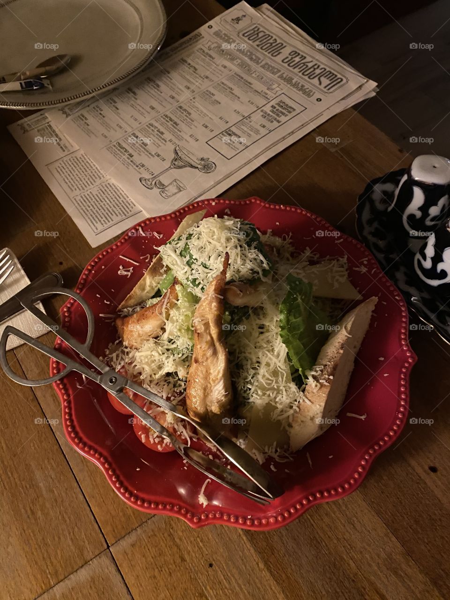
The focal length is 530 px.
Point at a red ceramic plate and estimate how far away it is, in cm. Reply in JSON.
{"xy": [311, 462], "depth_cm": 38.9}
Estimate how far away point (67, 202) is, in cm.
56.3
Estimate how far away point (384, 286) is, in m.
0.443
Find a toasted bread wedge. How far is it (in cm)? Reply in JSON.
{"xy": [331, 376], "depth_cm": 39.2}
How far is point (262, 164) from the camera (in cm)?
57.4
